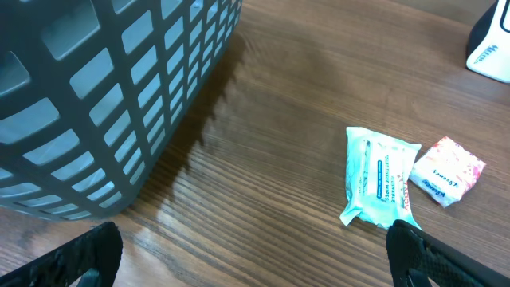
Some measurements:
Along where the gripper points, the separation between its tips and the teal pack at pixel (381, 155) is 17 cm.
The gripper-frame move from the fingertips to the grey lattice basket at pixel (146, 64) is 7 cm left, 5 cm up and 9 cm forward.
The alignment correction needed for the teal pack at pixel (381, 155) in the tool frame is 14 cm right and 6 cm down.
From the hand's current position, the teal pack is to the right.
